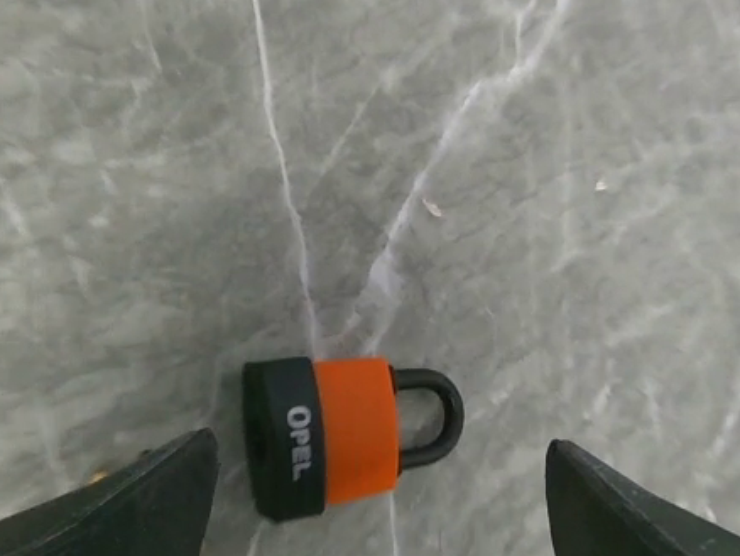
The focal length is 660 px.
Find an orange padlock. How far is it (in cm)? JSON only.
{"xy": [345, 441], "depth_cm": 19.0}
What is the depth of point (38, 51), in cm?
17.3
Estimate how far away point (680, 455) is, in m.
0.284
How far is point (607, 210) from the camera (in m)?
0.262
